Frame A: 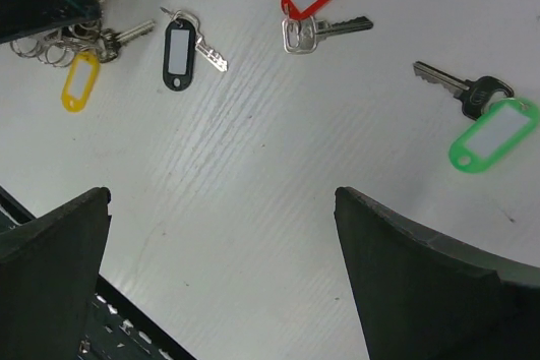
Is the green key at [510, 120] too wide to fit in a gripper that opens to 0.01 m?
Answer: Yes
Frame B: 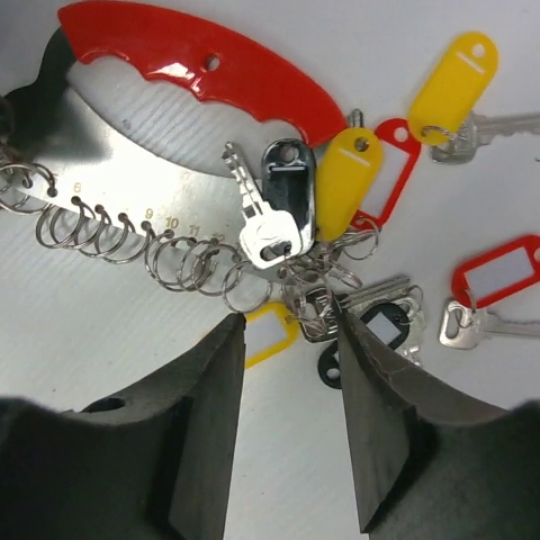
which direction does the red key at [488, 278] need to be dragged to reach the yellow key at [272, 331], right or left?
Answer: Left
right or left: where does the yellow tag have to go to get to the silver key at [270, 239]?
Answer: Left
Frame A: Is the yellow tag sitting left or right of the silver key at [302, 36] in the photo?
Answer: Left
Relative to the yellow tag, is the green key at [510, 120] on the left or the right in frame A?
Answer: Right
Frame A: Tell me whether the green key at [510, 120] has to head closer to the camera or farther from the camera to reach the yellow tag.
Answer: Farther
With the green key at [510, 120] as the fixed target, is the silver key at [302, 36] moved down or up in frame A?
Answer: Down
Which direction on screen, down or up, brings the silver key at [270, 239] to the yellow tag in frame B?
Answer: Up
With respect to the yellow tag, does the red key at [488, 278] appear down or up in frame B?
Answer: Down
